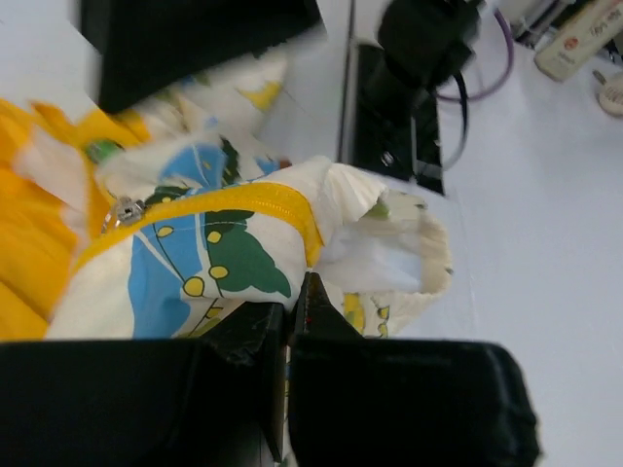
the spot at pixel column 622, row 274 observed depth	18.3 inches
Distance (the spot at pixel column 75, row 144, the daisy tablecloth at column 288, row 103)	Daisy tablecloth not found
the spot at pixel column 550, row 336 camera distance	15.5 inches
